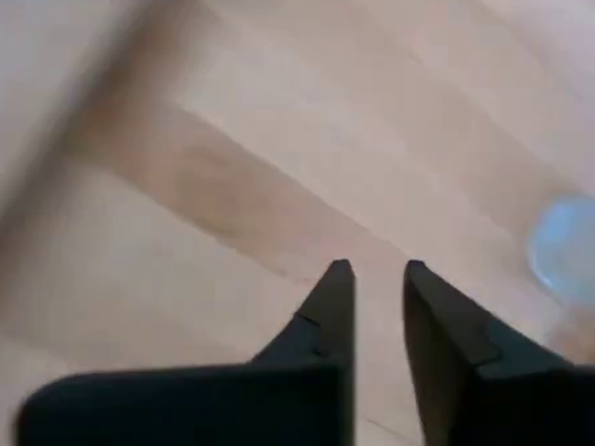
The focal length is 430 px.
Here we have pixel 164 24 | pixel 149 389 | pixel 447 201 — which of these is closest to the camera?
pixel 149 389

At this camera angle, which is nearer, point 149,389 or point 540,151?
point 149,389

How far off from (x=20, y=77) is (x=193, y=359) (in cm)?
15.9

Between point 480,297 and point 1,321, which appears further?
point 480,297

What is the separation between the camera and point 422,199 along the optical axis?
0.24 m

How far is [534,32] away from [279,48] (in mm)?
157

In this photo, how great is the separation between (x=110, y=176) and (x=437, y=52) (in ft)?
0.62

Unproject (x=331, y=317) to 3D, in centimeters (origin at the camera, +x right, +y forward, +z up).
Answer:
(0.7, 8.1, -1.8)

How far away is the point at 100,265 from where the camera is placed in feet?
0.74

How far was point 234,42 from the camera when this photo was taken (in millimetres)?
222

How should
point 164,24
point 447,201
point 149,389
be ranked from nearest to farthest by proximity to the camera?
point 149,389 → point 164,24 → point 447,201

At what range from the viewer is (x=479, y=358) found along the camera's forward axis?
6.1cm

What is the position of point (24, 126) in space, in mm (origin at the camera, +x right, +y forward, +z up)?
(-124, 205, 44)

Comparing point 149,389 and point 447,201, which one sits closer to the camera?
point 149,389

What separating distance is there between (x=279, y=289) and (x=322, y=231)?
0.04 metres

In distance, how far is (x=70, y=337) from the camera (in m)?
0.23

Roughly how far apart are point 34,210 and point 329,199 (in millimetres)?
147

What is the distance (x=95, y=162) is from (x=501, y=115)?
0.23 metres

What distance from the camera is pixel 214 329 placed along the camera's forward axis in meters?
0.24

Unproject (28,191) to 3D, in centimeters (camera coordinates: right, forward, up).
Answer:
(-12.9, 21.8, 1.5)

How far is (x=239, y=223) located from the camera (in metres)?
0.23

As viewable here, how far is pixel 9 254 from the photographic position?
8.66 inches

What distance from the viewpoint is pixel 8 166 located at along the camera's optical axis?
0.21m
